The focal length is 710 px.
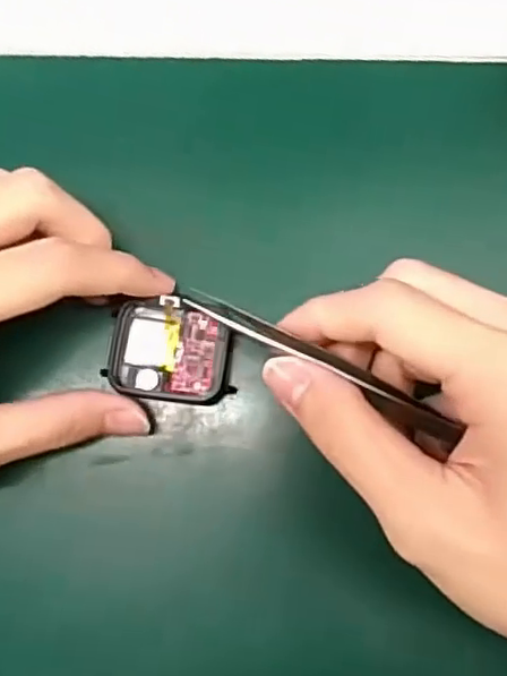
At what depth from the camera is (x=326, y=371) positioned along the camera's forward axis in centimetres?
22.2

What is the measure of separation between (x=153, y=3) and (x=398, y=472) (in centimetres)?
21.2

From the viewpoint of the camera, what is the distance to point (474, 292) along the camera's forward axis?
0.21 m

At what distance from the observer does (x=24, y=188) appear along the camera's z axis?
0.810 feet

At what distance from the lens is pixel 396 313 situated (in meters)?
0.20

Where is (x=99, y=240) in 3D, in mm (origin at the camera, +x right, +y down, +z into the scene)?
(-54, -35, 263)

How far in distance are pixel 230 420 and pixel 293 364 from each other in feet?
0.20

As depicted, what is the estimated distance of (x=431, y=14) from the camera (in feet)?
0.98

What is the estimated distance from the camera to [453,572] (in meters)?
0.20

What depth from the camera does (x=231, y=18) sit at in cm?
29.3

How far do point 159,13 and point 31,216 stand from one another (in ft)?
0.36

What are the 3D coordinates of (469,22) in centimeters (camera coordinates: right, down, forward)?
(9.3, -13.6, 29.5)

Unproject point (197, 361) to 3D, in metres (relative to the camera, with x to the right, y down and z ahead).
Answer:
(-0.020, 0.009, 0.270)

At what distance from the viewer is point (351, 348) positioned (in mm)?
239

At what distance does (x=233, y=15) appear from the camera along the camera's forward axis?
292 millimetres
